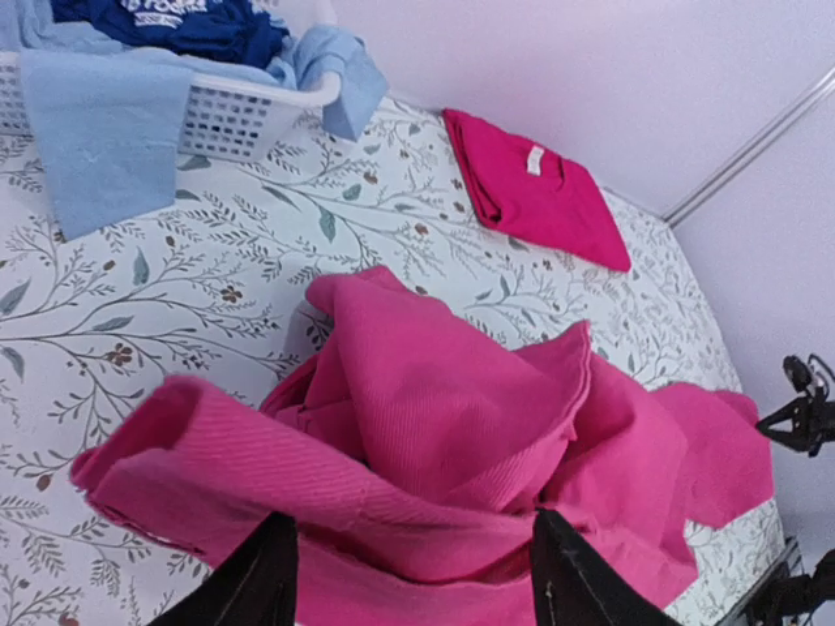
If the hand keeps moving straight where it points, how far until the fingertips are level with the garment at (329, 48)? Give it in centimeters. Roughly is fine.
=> That'd be 32 cm.
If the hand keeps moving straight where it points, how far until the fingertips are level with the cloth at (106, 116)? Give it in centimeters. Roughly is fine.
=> That'd be 19 cm.
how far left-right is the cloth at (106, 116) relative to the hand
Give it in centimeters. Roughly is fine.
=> Maybe 20 cm to the left.
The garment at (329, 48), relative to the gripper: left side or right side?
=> Looks like left.
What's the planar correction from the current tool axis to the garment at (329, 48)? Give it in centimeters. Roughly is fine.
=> Go 7 cm to the left and 14 cm up.
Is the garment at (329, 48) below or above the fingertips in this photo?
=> In the photo, the garment at (329, 48) is above the fingertips.
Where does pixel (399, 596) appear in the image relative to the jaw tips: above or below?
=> In the image, pixel (399, 596) is below the jaw tips.
